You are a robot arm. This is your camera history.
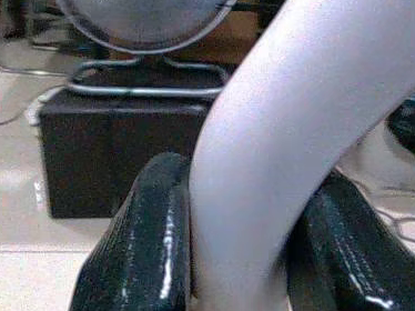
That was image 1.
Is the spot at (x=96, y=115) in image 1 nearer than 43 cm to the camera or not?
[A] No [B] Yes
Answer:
[A] No
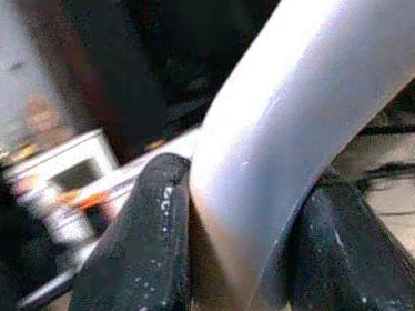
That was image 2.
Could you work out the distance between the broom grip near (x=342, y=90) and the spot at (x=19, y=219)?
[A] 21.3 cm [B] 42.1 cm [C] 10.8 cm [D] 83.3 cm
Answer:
[D] 83.3 cm
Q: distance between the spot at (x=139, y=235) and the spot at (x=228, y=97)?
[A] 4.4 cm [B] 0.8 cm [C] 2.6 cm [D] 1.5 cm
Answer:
[C] 2.6 cm
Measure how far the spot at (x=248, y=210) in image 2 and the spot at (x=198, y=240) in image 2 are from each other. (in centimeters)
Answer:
1.0 cm
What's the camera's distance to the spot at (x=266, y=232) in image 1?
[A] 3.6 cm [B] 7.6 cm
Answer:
[B] 7.6 cm
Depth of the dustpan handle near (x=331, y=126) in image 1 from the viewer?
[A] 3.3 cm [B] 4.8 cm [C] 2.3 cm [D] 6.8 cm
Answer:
[D] 6.8 cm
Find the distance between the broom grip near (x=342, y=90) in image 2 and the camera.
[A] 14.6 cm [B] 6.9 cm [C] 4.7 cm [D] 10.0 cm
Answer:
[B] 6.9 cm
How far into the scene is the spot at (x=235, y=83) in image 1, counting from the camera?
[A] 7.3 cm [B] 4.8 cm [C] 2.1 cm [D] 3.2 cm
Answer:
[A] 7.3 cm
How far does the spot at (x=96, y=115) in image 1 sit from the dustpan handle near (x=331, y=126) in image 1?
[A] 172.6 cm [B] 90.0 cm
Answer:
[B] 90.0 cm
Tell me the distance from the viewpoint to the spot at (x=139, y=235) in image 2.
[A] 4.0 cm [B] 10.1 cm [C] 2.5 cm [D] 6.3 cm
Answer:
[D] 6.3 cm
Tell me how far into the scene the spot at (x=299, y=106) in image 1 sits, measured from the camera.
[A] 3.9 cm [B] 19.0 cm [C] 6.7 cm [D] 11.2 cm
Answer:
[C] 6.7 cm
